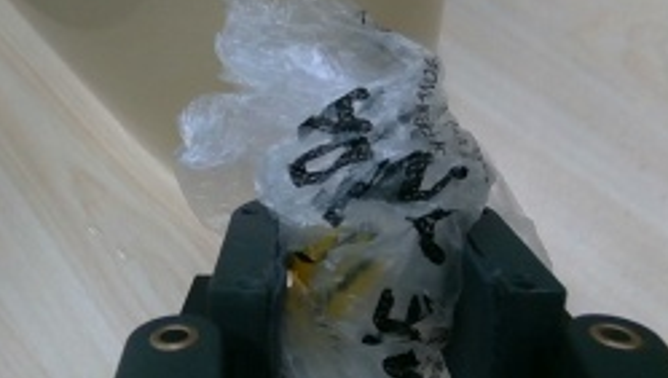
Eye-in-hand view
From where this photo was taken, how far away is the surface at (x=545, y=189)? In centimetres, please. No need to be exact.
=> 20
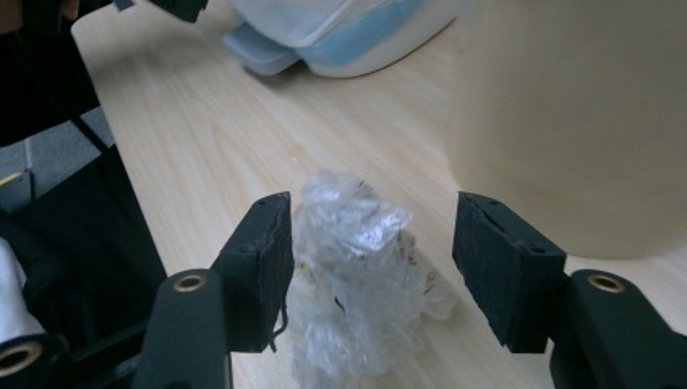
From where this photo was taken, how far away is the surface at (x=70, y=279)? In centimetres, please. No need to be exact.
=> 26
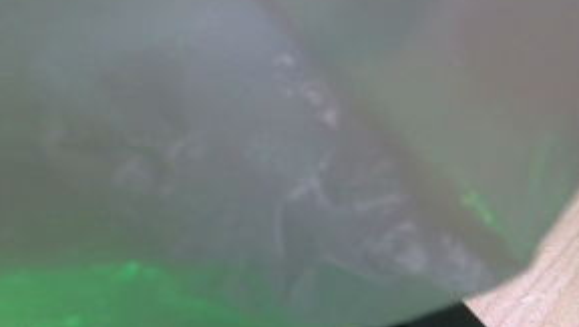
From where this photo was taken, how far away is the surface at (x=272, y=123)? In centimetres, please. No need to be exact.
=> 14
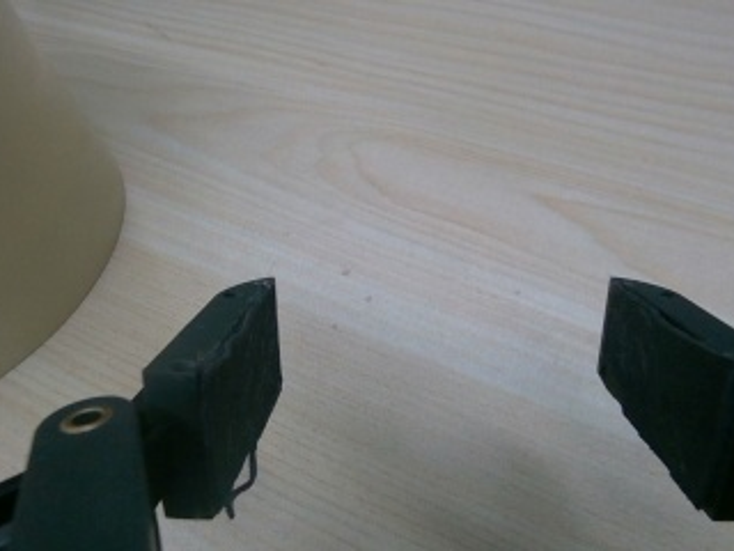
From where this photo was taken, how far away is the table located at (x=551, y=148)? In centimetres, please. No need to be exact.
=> 18
